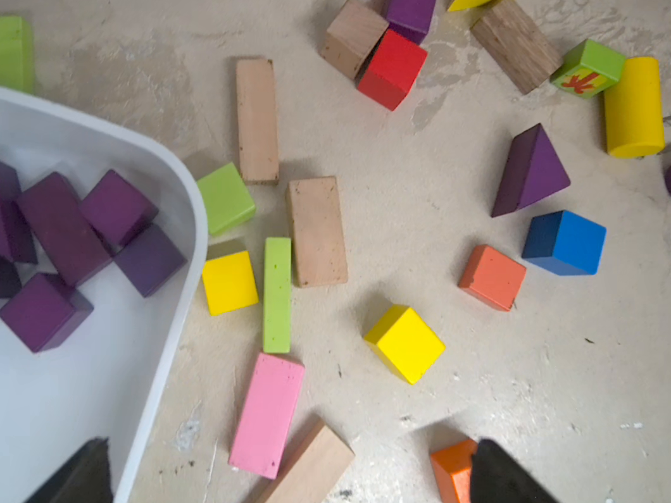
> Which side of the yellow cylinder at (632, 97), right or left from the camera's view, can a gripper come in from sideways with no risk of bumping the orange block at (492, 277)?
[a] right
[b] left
[a]
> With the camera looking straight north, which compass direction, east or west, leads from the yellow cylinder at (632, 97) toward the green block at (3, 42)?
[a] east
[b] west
[b]
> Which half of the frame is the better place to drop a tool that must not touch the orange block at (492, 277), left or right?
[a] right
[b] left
[b]
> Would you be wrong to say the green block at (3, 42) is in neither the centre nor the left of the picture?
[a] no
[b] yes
[b]
